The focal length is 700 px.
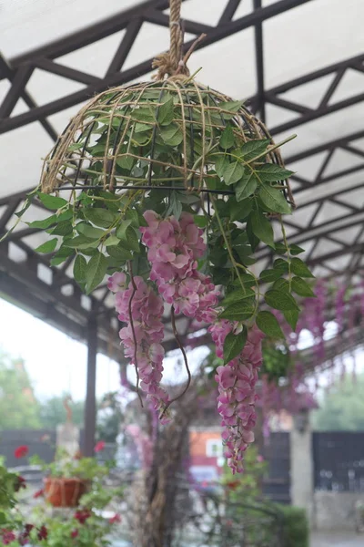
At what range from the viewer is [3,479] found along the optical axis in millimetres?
2346

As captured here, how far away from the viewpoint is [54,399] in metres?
26.5

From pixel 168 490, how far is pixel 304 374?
521 centimetres

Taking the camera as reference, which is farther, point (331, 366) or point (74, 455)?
point (331, 366)

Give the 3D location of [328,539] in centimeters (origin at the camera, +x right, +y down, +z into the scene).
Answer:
(246, 444, 1166)

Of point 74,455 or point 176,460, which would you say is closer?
point 74,455

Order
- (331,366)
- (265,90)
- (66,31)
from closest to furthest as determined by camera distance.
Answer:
(66,31) → (265,90) → (331,366)

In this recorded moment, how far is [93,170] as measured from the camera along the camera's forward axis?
1.18 metres

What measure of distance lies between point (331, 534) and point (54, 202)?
12.7m

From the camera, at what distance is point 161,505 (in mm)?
5746

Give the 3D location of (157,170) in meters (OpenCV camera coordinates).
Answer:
(-0.04, -0.18, 1.19)

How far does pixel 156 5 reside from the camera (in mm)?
2924

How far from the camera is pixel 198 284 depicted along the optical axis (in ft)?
3.48

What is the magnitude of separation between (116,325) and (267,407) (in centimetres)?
324

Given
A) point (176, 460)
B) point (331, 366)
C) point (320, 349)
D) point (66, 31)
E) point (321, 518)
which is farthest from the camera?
point (321, 518)

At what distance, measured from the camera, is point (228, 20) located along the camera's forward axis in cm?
307

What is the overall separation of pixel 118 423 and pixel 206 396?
1.51m

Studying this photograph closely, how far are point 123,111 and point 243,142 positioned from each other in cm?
21

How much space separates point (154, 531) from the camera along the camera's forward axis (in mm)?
5664

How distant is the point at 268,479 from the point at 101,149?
1384cm

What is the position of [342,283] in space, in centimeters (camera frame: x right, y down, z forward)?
(175, 10, 759)

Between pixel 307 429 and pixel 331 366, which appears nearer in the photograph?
pixel 331 366

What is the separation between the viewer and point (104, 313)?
6.13 m
